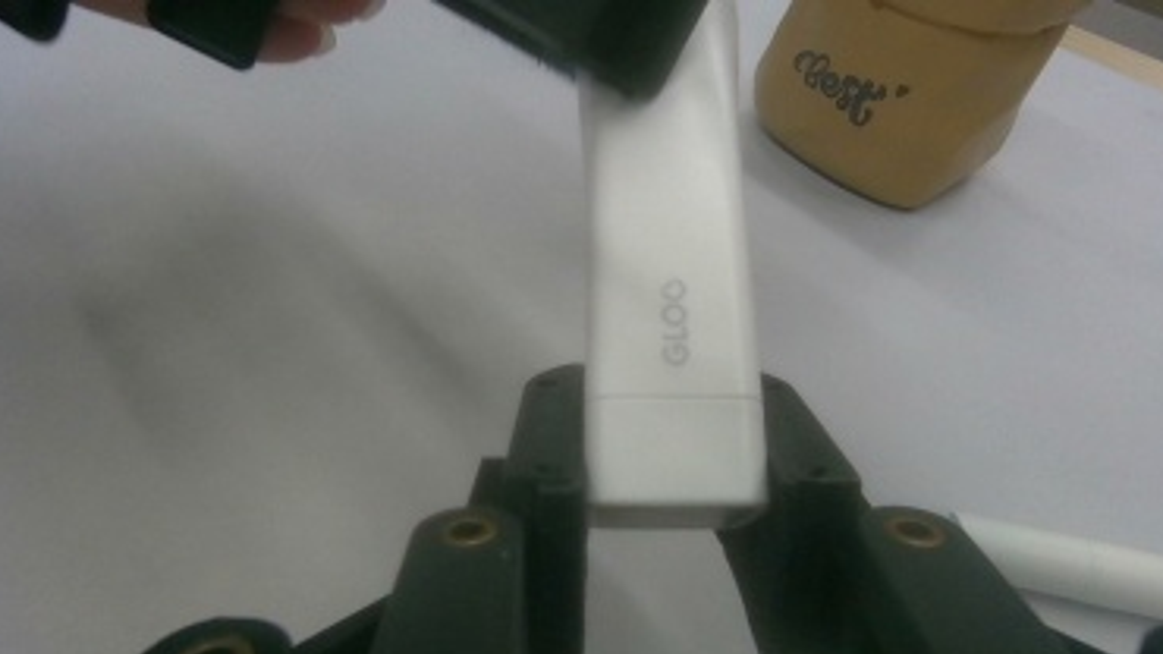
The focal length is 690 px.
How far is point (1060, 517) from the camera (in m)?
0.155
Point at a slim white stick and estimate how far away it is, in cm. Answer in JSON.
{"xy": [1067, 567], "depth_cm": 13.5}
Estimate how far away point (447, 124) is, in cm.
24.1
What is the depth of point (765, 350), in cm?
18.2
